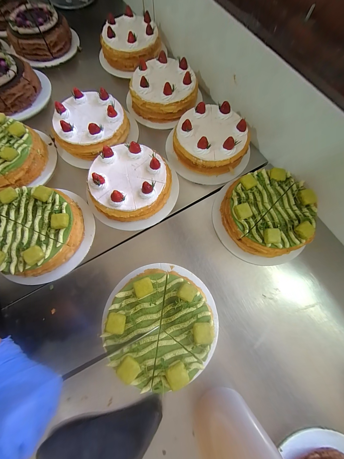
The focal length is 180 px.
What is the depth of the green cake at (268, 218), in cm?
37.1
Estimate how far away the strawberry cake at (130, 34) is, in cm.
53.4
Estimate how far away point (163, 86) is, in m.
0.442
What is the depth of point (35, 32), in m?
0.517
